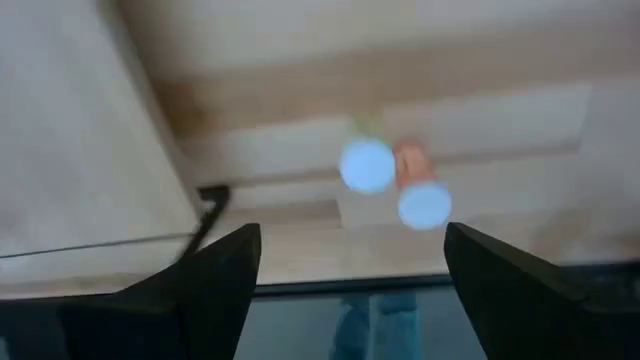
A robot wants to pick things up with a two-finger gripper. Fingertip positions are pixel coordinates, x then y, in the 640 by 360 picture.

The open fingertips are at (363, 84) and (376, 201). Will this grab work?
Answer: No

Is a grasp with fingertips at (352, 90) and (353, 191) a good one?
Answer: Yes

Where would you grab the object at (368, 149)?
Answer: [[331, 189], [417, 99]]

